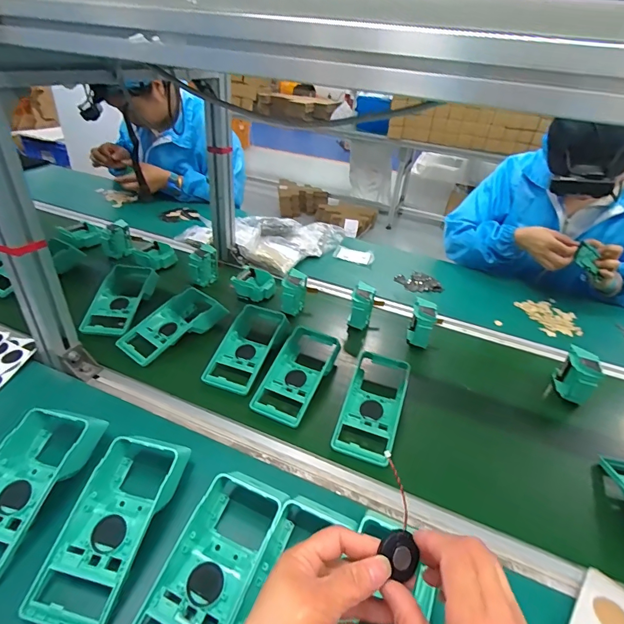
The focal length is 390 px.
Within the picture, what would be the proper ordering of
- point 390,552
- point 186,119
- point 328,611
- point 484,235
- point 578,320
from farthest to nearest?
point 186,119
point 484,235
point 578,320
point 390,552
point 328,611

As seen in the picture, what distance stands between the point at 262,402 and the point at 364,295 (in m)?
0.290

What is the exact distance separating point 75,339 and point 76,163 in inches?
82.40

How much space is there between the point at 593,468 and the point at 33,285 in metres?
0.813

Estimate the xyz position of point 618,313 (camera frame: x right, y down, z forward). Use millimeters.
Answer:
(740, 3, 936)

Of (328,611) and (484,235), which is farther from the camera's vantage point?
(484,235)

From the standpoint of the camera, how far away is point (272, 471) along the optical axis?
49.3 cm

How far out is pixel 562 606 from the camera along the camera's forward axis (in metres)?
0.390

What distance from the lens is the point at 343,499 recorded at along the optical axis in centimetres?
47.1

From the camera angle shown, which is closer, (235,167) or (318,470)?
(318,470)

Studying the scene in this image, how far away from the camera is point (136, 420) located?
0.547 metres

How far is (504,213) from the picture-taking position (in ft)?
3.314

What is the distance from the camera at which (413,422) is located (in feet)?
1.907

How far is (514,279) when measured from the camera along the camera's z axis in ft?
3.328

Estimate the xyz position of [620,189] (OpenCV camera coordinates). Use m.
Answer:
(0.694, -0.275, 0.871)

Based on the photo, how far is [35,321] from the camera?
56.4cm

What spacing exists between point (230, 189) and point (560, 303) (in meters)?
0.819

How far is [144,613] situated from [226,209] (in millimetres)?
736

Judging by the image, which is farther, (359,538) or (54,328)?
(54,328)

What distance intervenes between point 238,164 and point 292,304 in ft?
2.366

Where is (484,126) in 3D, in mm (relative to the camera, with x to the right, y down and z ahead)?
(1088, -1168, 2442)

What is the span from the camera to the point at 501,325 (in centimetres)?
82.1

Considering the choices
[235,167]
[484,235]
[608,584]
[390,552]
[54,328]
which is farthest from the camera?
[235,167]
